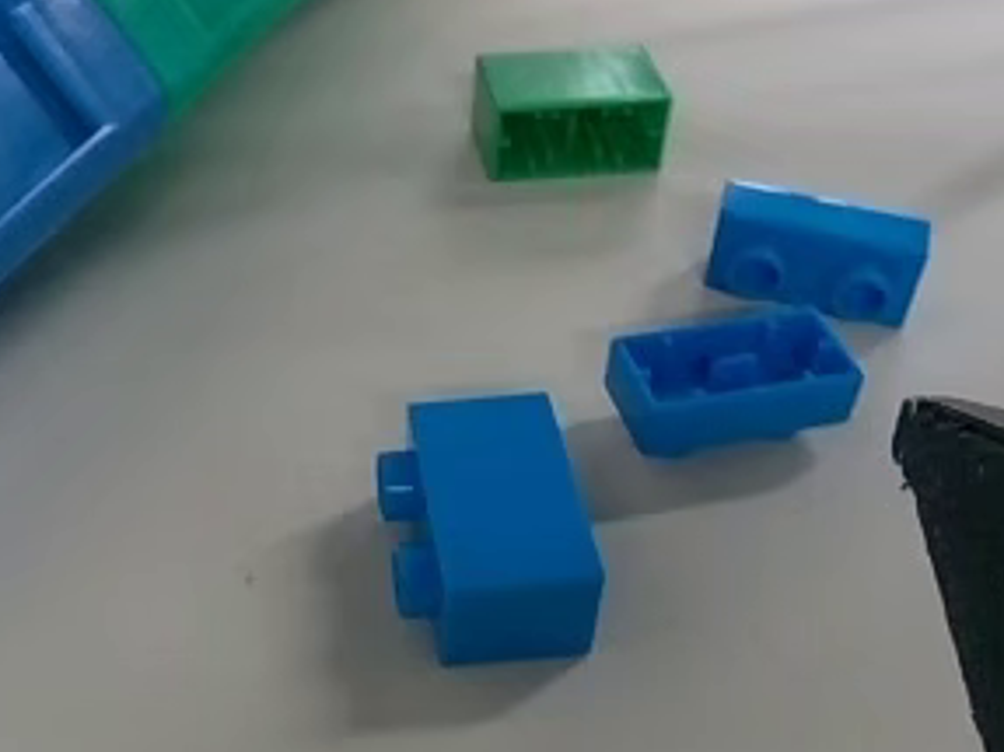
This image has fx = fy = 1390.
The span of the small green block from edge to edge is 2.3 centimeters.
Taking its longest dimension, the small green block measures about 3.6 centimeters.
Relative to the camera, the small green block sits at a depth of 25.2 centimeters.
